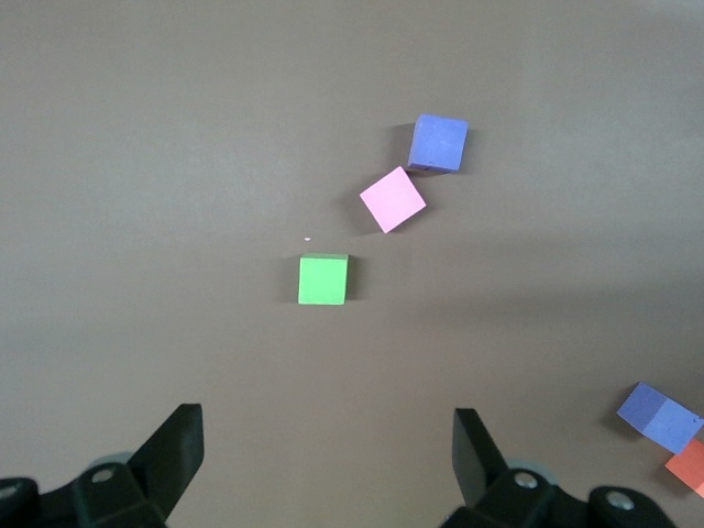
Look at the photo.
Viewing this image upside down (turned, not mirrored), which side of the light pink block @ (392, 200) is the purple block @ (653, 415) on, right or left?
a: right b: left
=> b
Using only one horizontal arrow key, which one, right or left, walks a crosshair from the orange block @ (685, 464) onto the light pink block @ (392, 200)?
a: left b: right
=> a
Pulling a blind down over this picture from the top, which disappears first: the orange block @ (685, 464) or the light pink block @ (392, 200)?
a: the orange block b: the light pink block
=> b
